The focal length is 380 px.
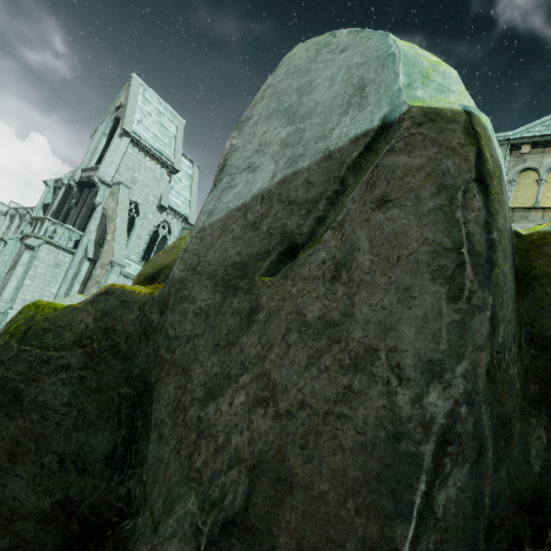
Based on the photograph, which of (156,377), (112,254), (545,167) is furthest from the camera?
(112,254)

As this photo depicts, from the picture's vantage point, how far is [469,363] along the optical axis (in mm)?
1464

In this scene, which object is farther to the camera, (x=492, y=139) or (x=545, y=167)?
(x=545, y=167)

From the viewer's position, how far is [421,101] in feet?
7.85

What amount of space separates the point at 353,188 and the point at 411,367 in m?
1.17

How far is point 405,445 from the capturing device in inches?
55.8

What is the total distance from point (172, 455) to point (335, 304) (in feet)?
3.81

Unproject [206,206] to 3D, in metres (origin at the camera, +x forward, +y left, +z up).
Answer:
(2.97, 0.54, 0.54)

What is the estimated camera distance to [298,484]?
61.3 inches

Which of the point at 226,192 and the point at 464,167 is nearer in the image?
the point at 464,167

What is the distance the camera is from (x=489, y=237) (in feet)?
5.73

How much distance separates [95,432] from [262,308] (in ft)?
4.57

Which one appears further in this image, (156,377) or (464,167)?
(156,377)

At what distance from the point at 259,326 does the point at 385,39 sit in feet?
7.41

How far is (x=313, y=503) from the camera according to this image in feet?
4.95

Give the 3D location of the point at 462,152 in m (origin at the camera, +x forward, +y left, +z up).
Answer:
(2.00, -1.00, 0.66)

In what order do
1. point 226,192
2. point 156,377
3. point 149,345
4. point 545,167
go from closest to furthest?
point 156,377 → point 149,345 → point 226,192 → point 545,167

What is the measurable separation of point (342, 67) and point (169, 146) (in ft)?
106

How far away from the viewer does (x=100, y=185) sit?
91.0ft

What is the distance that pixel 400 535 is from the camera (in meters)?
1.33

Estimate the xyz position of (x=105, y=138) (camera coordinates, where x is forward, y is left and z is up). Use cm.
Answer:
(3059, 1353, 1091)

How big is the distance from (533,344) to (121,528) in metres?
2.52

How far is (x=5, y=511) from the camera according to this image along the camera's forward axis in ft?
7.49
